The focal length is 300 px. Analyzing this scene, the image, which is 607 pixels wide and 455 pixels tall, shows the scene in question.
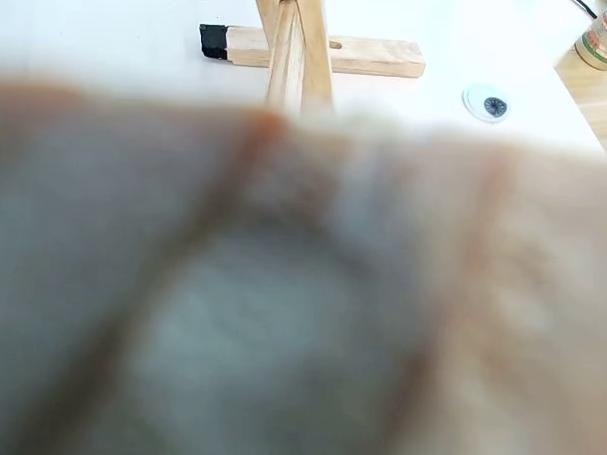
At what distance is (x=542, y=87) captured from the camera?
34.0 cm

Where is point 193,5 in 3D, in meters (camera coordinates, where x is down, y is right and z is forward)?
(-0.238, -0.118, 0.334)

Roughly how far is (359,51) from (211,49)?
15.0cm

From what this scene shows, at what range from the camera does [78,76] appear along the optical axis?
0.29 m

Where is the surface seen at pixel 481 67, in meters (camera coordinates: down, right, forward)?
(-0.180, 0.200, 0.341)

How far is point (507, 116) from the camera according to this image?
1.042 feet

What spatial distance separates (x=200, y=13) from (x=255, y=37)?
7.5 cm

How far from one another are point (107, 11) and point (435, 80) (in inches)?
13.83

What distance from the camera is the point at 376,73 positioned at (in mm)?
325

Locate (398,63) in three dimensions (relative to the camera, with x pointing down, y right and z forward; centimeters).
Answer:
(-17.2, 10.0, 32.1)

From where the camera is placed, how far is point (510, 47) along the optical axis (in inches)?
14.12

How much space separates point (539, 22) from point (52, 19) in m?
0.58

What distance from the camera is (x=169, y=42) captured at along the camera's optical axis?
1.032 ft

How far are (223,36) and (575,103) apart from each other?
0.40 metres

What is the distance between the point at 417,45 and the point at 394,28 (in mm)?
37

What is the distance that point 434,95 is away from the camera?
1.053 ft

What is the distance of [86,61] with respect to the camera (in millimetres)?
298

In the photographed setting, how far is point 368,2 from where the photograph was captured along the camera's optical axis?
0.36 metres
